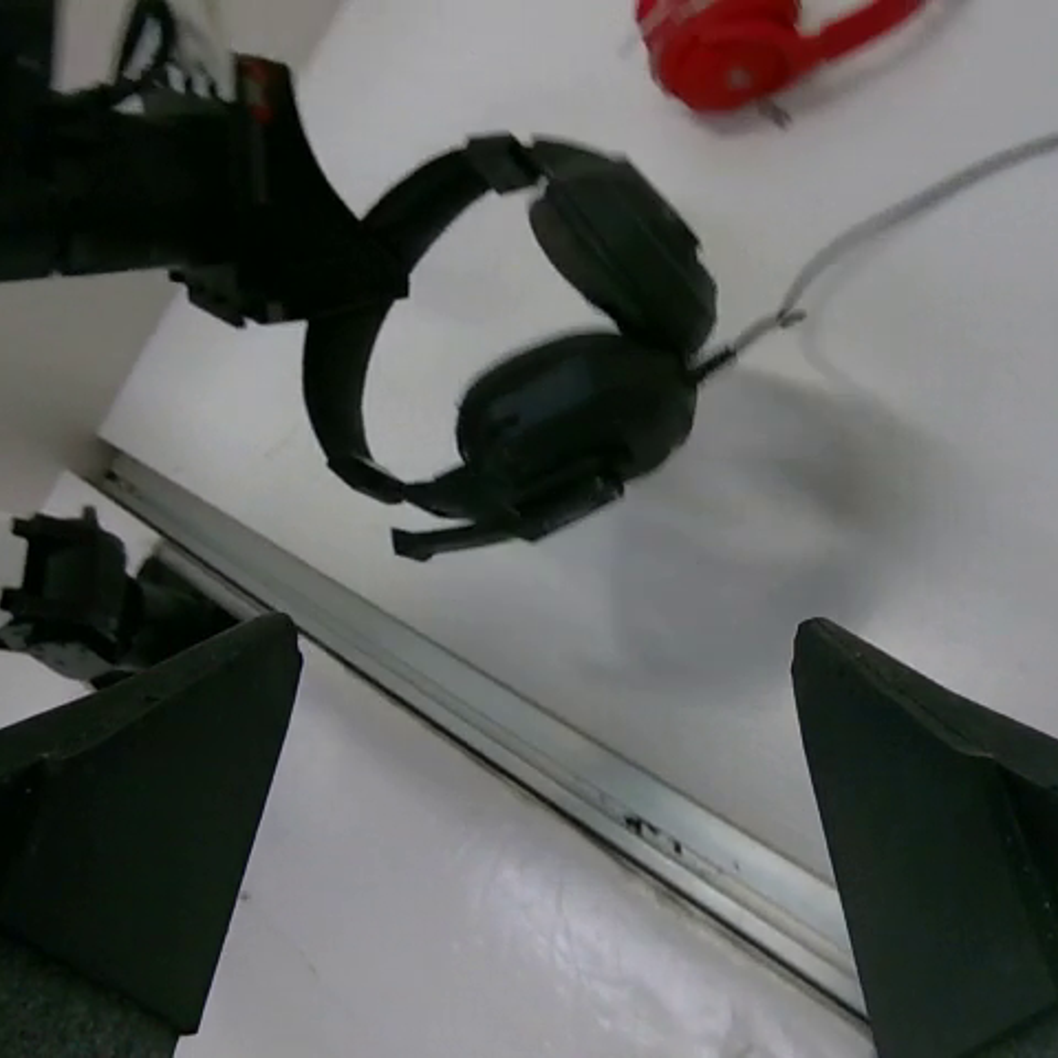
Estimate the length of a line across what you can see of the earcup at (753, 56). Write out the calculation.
Real span ≈ 9.8 cm
Edges: (651, 56), (818, 56)
Span in pixels = 818 - 651 = 167 px
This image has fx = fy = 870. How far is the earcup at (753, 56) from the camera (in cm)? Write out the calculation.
Distance = focal length × real span / span in pixels = 870 × 9.8 / 167 = 51.1 cm
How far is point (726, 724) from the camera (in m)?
0.420
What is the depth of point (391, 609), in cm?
55.4
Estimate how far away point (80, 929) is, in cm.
8.5
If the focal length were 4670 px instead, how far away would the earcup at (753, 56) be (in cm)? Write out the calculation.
Distance = focal length × real span / span in pixels = 4670 × 9.8 / 167 = 274.0 cm
